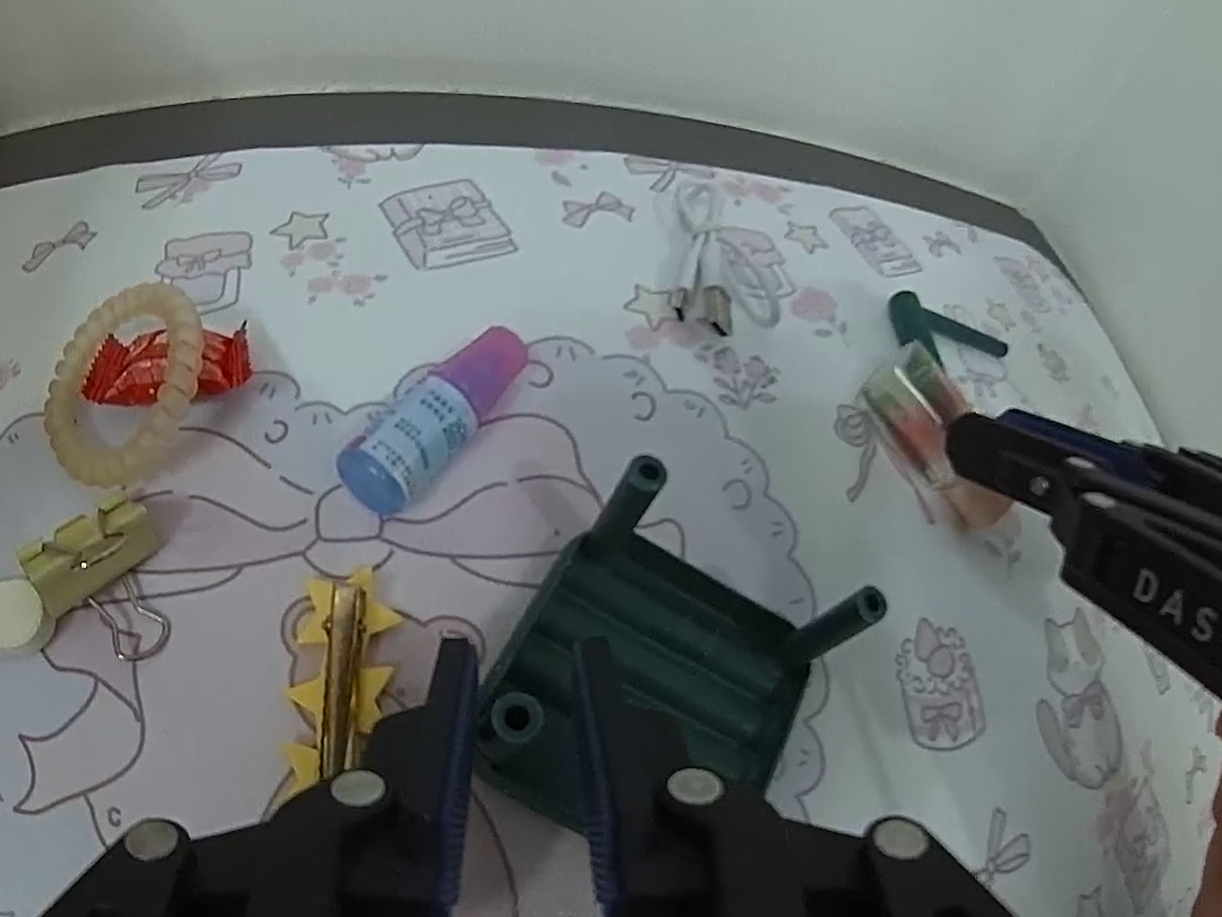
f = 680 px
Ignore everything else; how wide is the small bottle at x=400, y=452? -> approx. 0.018 m
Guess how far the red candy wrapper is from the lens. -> approx. 0.147 m
